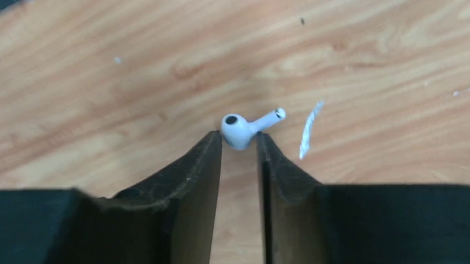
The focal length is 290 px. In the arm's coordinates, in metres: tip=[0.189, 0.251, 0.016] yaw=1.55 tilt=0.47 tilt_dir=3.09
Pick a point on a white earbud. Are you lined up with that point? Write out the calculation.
White earbud: at (239, 130)
Going straight down, the gripper lands at: (238, 139)
Gap right in the image ≈ 0.001 m
Gap up in the image ≈ 0.005 m
Image right, in the arm's axes = (cos(yaw), sin(yaw)) = (cos(1.55), sin(1.55)) = (0.021, 1.000)
Image up, in the arm's axes = (-sin(yaw), cos(yaw)) = (-1.000, 0.021)
Move = gap right × image right + gap up × image up = 0.001 × (0.021, 1.000) + 0.005 × (-1.000, 0.021) = (-0.005, 0.001) m
New position = tip + move = (0.189, 0.251) + (-0.005, 0.001) = (0.184, 0.252) m
Distance to move = √((-0.005)² + 0.001²) = 0.005 m
Lined up (within 0.02 m)? 0.005 < 0.02, so yes
